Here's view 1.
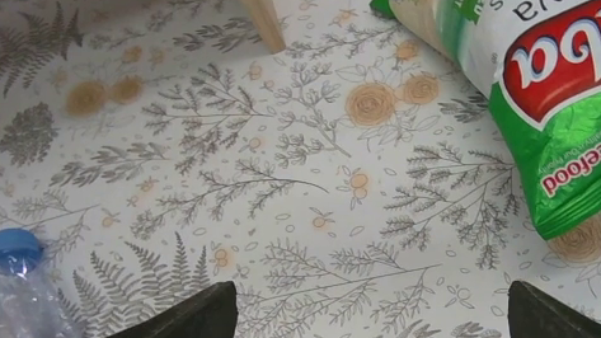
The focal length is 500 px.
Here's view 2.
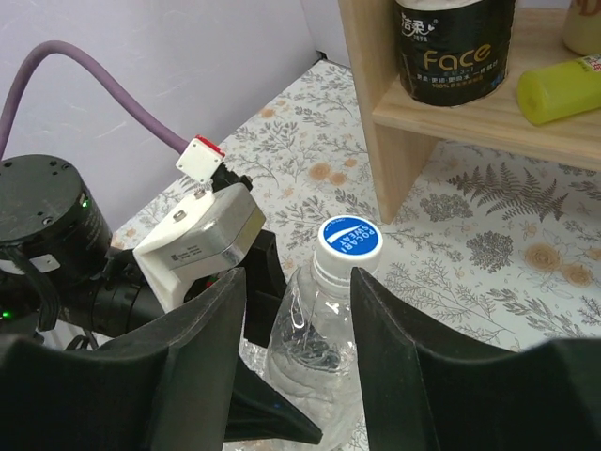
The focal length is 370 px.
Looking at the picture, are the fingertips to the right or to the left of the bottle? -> left
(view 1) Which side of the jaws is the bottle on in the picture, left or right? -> left
